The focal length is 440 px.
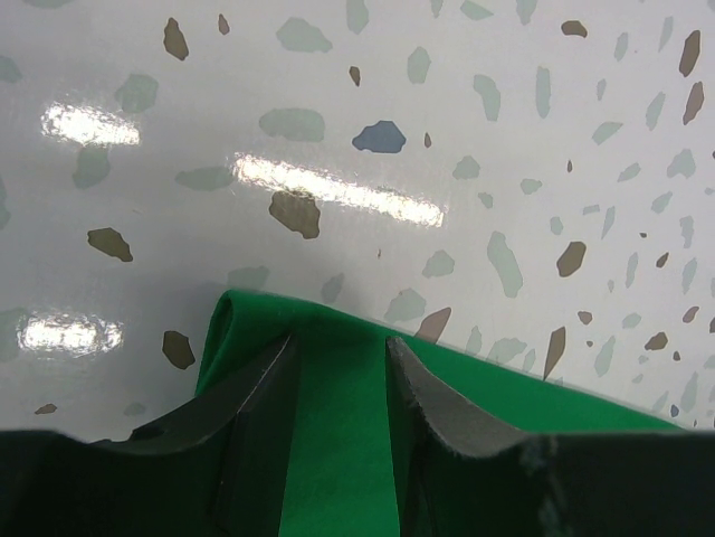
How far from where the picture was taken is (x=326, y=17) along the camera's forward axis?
13.4 centimetres

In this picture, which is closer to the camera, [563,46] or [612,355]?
[563,46]

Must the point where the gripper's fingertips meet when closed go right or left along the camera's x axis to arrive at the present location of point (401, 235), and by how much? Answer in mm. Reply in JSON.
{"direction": "right", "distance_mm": 22}

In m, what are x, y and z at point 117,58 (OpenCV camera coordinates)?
(-0.066, -0.057, 0.115)

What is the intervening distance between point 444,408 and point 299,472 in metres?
0.106

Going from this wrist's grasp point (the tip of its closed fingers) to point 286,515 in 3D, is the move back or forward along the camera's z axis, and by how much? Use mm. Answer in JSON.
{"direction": "forward", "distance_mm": 21}

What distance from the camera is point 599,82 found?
184 millimetres

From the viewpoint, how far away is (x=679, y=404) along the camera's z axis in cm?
26.3

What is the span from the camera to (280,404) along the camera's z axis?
113 millimetres

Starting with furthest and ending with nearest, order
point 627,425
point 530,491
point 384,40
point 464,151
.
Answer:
point 627,425, point 464,151, point 384,40, point 530,491

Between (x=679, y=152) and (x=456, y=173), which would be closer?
(x=456, y=173)

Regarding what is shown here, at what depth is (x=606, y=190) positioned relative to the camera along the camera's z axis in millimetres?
199

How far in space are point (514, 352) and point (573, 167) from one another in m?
0.086

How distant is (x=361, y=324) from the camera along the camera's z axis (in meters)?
0.161

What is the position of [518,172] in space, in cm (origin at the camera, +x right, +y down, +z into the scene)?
(6.3, -4.0, 17.7)

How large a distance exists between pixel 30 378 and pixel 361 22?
0.146 meters

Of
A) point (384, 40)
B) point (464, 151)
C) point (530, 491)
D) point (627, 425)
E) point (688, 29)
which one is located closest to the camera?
point (530, 491)

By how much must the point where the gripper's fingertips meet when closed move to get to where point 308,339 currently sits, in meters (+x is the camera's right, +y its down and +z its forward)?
(-0.012, -0.001, 0.006)

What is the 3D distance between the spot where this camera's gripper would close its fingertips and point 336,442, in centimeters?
5.0

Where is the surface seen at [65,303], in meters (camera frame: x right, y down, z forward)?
(-0.085, 0.009, 0.123)

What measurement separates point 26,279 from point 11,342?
1.9 cm

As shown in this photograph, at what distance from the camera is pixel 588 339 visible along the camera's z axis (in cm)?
21.6

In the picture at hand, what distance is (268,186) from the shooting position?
13.8 cm

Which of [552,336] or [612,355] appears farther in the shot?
[612,355]

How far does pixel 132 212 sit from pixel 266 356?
5.7 cm

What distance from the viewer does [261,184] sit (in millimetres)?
137
